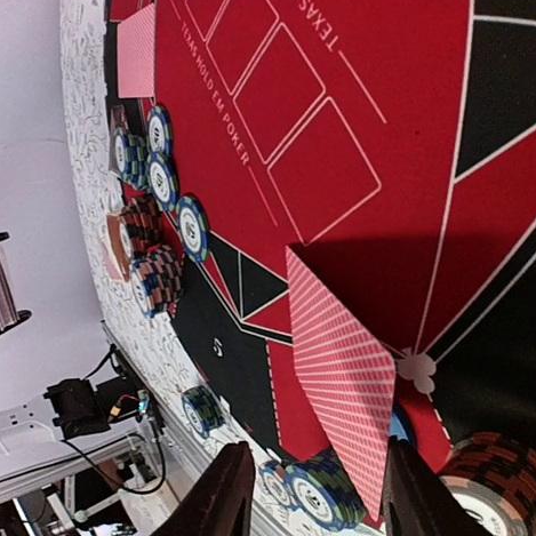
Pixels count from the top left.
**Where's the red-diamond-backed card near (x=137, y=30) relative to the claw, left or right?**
Left

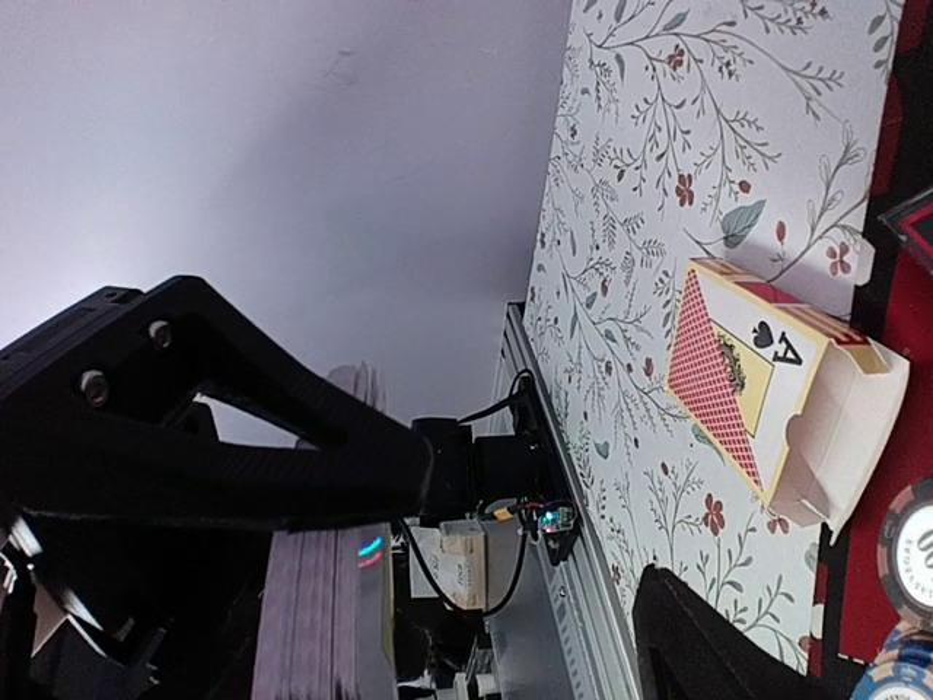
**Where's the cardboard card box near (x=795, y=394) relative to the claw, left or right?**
Right

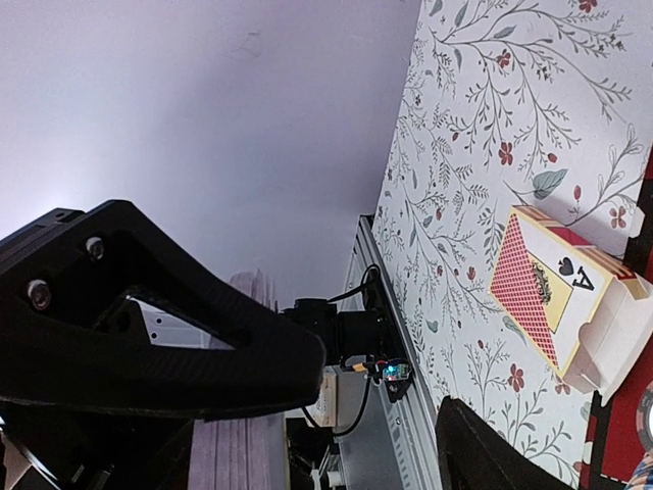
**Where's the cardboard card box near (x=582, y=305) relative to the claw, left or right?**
Right

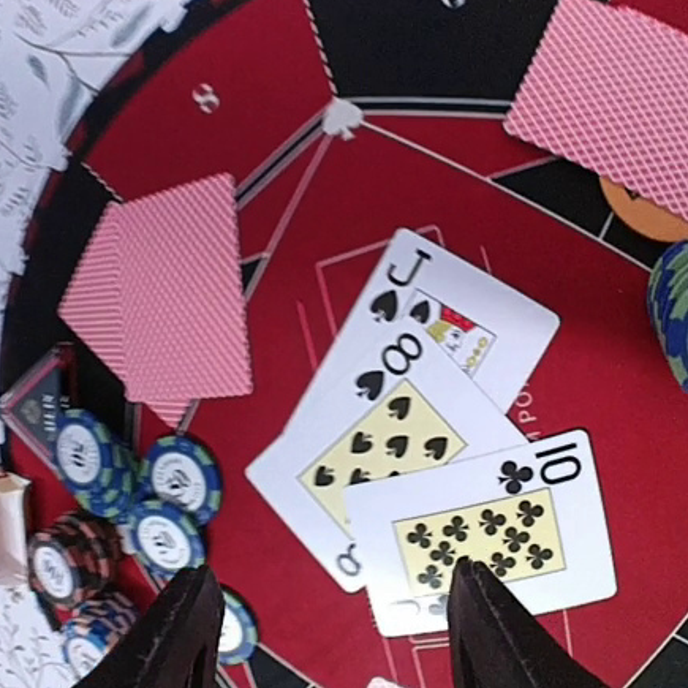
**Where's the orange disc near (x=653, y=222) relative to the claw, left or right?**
Right

